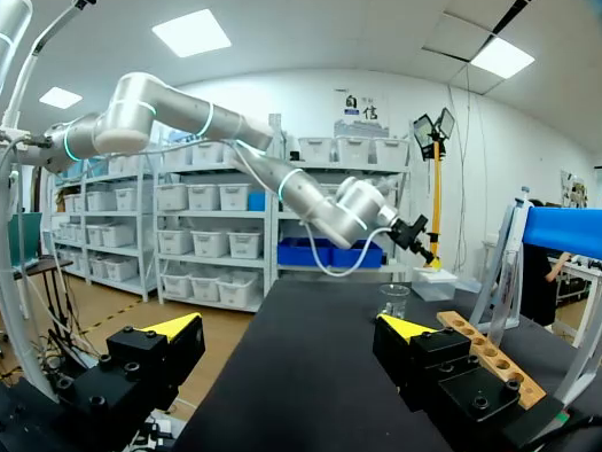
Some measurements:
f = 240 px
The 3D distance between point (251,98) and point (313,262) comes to 192 centimeters.
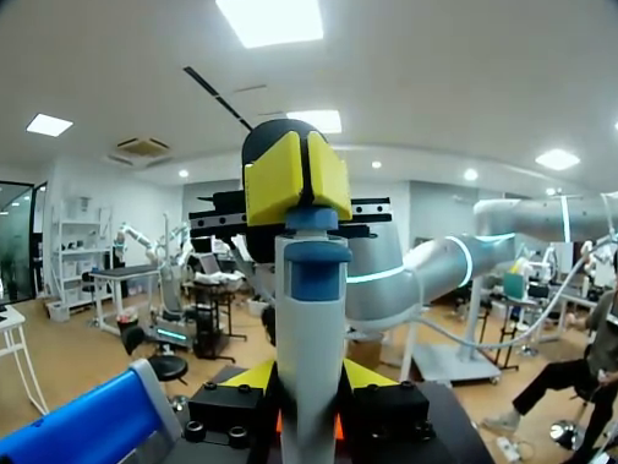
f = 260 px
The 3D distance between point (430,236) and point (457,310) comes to 170 centimeters.
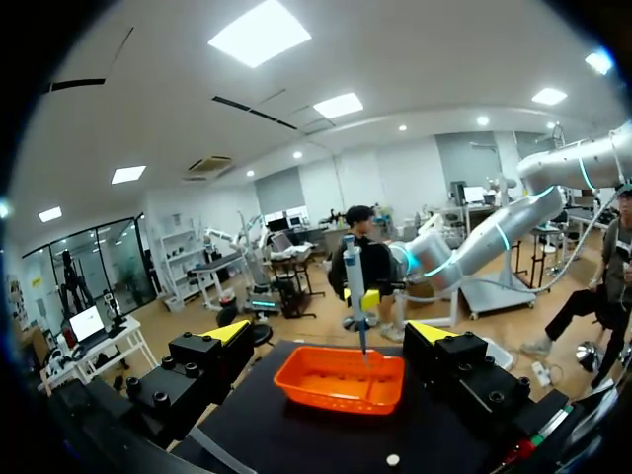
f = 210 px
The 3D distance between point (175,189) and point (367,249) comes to 510 centimeters.
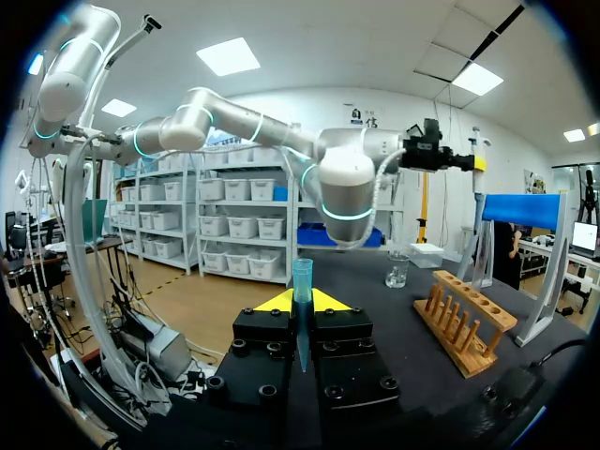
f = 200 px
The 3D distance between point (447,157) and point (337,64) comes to 229 centimeters.
